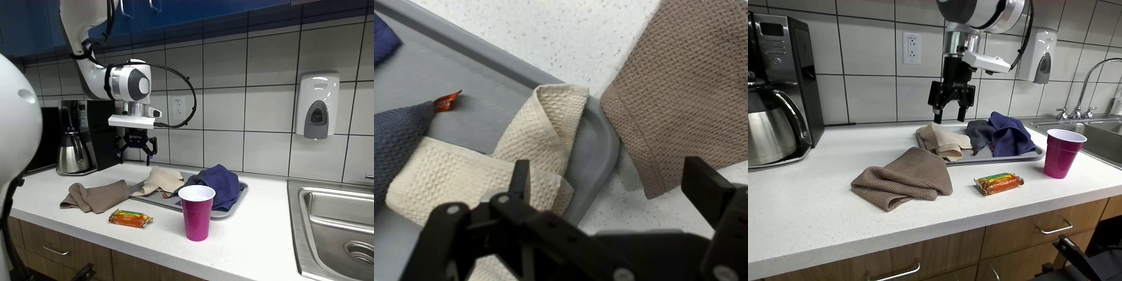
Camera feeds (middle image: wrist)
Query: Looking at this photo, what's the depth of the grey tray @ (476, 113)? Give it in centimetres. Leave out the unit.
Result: 26.2
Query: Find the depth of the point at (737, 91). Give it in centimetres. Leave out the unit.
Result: 27.0
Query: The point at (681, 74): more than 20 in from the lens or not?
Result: Nope
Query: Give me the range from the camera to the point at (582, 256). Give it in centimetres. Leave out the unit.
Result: 7.7
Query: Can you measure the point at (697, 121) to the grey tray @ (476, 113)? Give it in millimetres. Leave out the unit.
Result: 203
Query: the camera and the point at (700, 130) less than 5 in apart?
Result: Nope
